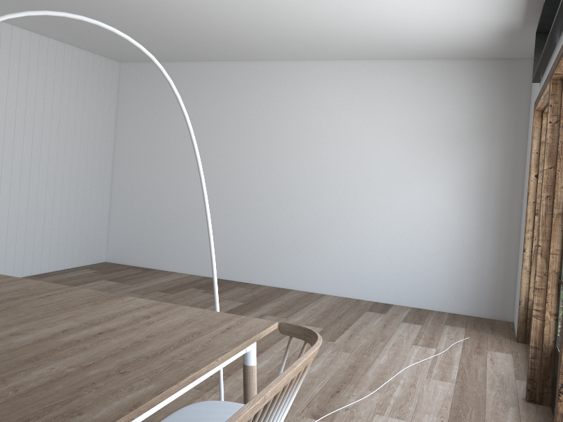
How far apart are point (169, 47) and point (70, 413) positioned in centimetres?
624

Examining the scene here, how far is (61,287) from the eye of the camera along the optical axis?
3.08 m

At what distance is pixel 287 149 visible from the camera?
7.71m

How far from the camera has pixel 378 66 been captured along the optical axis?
7.33 m

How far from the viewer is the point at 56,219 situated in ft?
24.5

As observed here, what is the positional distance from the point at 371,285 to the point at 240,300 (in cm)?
163

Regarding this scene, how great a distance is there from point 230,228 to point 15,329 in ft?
18.8

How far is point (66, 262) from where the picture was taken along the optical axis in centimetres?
775

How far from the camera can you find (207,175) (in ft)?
26.5

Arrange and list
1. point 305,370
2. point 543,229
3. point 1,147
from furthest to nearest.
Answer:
1. point 1,147
2. point 543,229
3. point 305,370

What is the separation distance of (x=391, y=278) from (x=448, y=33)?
2869mm

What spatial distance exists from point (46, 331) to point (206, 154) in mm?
5914

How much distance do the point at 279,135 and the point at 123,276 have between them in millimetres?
2632

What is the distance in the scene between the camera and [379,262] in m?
7.41

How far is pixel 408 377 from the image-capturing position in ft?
15.3

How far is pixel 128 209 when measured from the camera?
8.46m

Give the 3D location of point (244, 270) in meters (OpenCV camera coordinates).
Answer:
(-0.47, 0.76, 7.94)

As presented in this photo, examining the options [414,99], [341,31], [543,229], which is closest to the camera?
[543,229]

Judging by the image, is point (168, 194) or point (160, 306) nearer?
point (160, 306)

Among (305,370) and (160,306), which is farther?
(160,306)

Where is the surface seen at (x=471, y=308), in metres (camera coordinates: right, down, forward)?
(2.08, 1.07, 7.11)

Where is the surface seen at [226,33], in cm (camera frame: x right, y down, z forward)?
(-58, -186, 634)

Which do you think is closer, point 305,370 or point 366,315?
point 305,370
